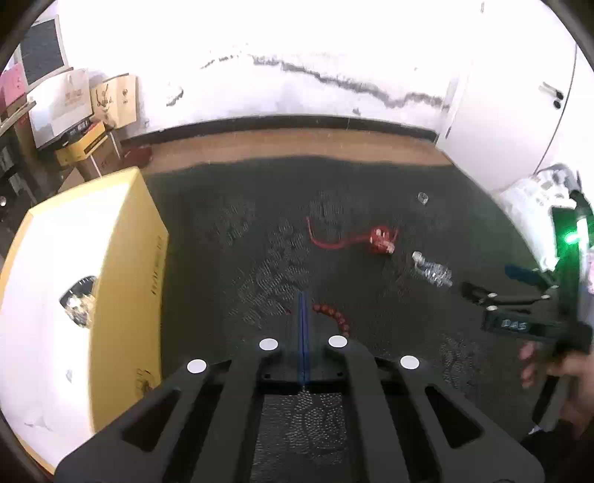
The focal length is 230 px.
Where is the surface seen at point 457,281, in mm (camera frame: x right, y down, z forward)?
(219, 55, 253)

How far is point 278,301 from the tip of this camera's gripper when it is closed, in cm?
10.4

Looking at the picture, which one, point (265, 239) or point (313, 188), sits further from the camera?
point (313, 188)

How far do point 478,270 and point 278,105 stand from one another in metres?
1.45

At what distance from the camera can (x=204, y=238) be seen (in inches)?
10.73

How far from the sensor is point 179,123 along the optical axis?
4.094 feet

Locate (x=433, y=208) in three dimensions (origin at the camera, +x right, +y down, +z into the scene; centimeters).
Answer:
(23.4, -5.6, 34.1)

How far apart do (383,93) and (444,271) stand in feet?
5.04

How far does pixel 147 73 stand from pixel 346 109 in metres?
1.37

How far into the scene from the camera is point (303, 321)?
93mm

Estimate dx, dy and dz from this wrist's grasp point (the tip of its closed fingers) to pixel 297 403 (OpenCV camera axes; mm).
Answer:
(0, 110, 35)

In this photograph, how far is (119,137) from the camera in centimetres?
116.2

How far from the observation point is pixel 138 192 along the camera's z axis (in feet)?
0.62

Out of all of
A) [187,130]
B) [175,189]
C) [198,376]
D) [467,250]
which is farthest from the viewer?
[187,130]

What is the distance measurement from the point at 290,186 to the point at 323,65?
128.1cm

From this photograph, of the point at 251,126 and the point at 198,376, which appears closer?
the point at 198,376

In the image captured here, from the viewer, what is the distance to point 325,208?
31.6 centimetres

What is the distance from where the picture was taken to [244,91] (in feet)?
3.89

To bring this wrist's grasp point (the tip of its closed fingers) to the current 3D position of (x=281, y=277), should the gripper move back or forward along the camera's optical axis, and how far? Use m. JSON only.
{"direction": "forward", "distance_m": 0.116}

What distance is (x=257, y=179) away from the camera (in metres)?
0.35

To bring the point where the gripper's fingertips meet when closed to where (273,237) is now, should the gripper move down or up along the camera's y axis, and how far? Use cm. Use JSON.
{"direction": "up", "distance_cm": 3.8}

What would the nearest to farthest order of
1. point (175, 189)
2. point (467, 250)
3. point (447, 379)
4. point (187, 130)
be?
point (447, 379) < point (467, 250) < point (175, 189) < point (187, 130)

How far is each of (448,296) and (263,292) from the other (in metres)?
0.23

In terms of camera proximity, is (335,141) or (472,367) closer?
(472,367)

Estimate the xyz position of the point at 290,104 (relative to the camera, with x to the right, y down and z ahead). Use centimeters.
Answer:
(-4.5, -88.8, 130.8)

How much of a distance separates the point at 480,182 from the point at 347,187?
1469 mm

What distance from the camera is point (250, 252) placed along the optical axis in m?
0.26
